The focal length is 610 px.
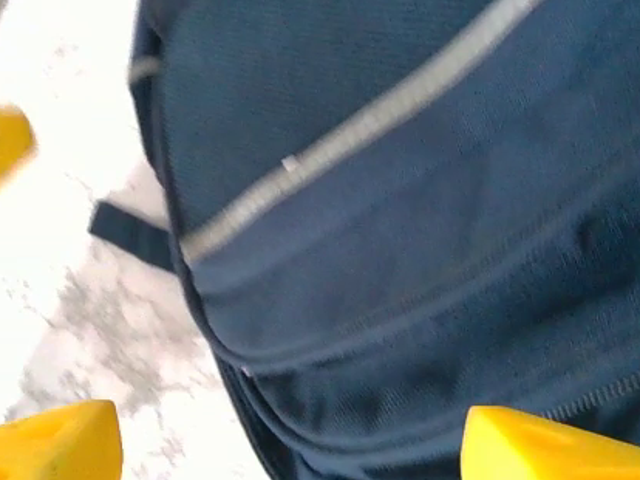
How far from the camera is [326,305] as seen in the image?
0.174 meters

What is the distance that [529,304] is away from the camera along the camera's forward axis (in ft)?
0.505

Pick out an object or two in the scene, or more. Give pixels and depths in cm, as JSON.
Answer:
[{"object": "backpack", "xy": [490, 133], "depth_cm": 15.5}]

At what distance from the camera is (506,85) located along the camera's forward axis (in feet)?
0.502

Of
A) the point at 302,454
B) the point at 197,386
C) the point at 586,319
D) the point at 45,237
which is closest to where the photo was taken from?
the point at 586,319

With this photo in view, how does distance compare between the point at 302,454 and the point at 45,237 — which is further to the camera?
the point at 45,237

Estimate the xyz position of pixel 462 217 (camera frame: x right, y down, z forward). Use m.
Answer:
(0.036, -0.006, 0.157)

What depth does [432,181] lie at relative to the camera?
0.532 ft

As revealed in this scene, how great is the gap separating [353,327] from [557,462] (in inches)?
3.69

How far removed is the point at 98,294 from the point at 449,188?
0.306 meters

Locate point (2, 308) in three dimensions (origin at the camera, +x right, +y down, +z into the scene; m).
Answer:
(-0.242, 0.052, 0.453)

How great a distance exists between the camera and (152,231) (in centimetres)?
37.9

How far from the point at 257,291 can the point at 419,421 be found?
0.201 feet

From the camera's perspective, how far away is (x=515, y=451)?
77 millimetres

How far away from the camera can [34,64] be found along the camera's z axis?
1.640ft

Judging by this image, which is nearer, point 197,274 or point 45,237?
point 197,274

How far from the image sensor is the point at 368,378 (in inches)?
6.93

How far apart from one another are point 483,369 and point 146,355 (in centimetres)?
25.7
